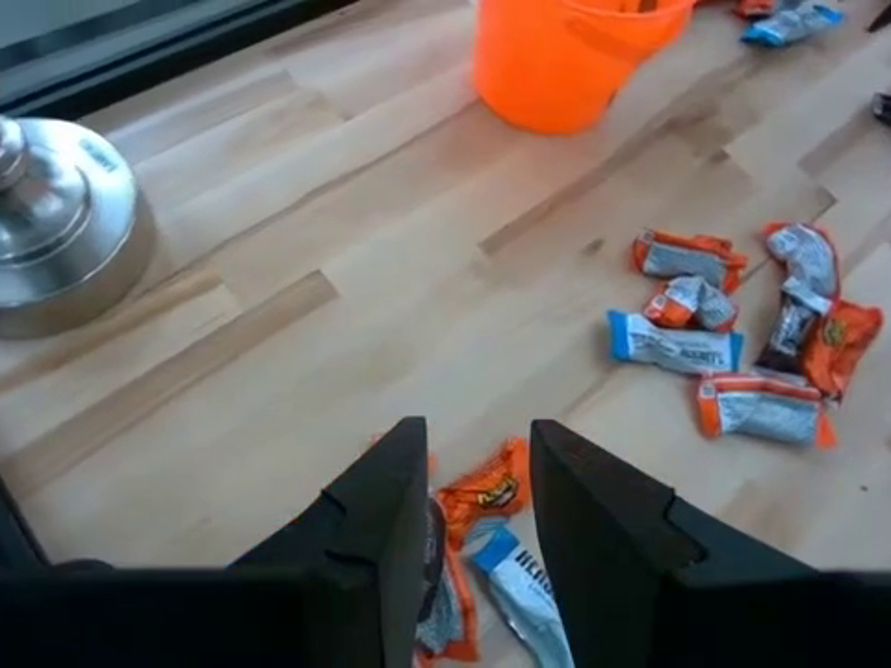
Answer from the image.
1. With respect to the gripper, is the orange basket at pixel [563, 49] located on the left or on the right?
Right.
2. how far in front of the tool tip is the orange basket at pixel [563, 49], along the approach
308 millimetres.
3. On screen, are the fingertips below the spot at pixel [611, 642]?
No.
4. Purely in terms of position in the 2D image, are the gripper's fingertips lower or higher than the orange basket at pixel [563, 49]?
Lower.
